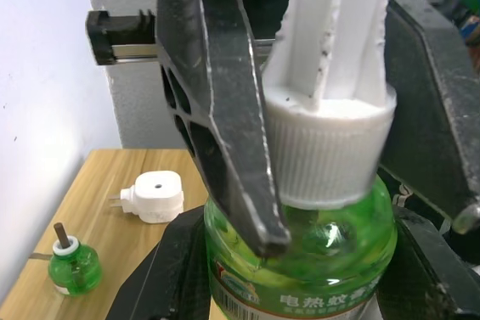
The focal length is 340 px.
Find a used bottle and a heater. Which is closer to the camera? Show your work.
Used bottle: pixel (74, 266), depth ≈ 32.0 cm
Heater: pixel (156, 197), depth ≈ 38.6 cm
Depths: 32.0 < 38.6
Closer to the camera: used bottle
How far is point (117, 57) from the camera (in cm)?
11.1
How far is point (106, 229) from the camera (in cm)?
38.9
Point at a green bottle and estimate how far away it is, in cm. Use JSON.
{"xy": [300, 274], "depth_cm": 6.4}
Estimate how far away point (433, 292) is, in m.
0.060
